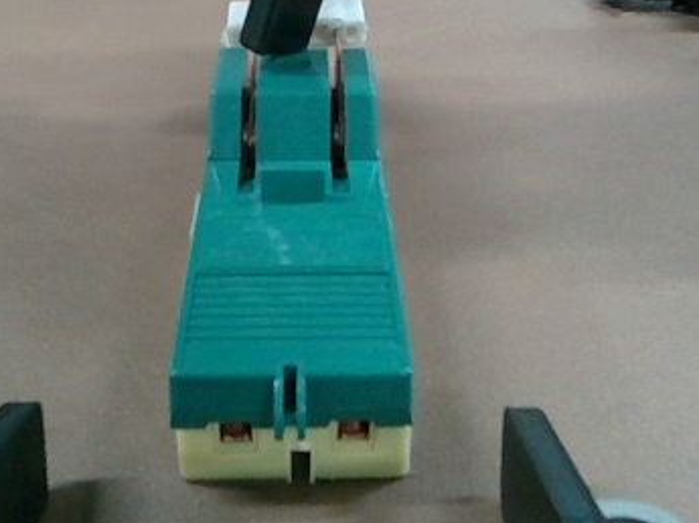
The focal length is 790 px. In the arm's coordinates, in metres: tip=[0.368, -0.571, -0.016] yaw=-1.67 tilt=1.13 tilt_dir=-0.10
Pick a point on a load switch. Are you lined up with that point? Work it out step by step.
Load switch: pixel (292, 268)
Going straight down, the gripper lands at: (273, 451)
Offset right in the picture: about 0.004 m
Offset up in the picture: about 0.016 m
Picture right, in the arm's axes = (cos(yaw), sin(yaw)) = (cos(-1.67), sin(-1.67)) = (-0.099, -0.995)
Picture up, in the arm's axes = (-sin(yaw), cos(yaw)) = (0.995, -0.099)
Move = offset right * picture right + offset up * picture up = 0.004 * (-0.099, -0.995) + 0.016 * (0.995, -0.099) = (0.016, -0.006) m
Target = tip + move = (0.368, -0.571) + (0.016, -0.006) = (0.384, -0.577) m
Length of the move = sqrt(0.016^2 + (-0.006)^2) = 0.017 m
Lined up (within 0.02 m)? 0.017 < 0.02, so yes
